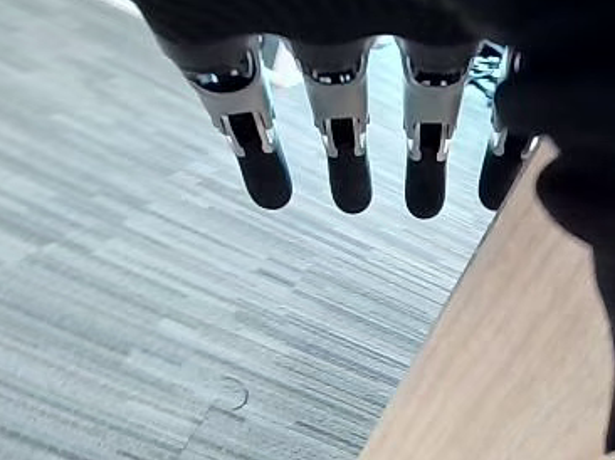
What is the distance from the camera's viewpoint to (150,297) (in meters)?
1.128

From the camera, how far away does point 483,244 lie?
0.321 feet

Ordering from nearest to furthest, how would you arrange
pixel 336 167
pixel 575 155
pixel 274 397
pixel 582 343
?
pixel 575 155 < pixel 582 343 < pixel 336 167 < pixel 274 397

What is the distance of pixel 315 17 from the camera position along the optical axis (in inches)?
3.00

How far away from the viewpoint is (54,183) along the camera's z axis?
4.524 feet

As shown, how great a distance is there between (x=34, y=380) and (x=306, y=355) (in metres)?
0.474

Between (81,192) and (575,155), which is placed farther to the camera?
(81,192)

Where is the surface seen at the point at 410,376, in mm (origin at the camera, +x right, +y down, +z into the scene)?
(25, 36, 120)

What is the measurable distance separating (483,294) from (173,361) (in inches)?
38.09

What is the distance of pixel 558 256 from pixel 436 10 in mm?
48

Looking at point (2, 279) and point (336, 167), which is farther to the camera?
point (2, 279)

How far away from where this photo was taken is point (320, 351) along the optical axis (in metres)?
1.124

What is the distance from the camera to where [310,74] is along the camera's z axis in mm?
152

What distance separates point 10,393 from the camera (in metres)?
0.860

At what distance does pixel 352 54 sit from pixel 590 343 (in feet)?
0.293

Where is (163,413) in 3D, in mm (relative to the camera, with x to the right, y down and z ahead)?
(-240, 313, 892)

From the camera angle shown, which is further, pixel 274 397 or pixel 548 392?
pixel 274 397

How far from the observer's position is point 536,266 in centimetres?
9.1

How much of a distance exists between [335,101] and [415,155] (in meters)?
0.035

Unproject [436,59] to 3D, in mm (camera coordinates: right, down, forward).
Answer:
(30, -39, 122)

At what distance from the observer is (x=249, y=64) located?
0.420 feet

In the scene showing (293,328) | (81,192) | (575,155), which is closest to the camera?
(575,155)
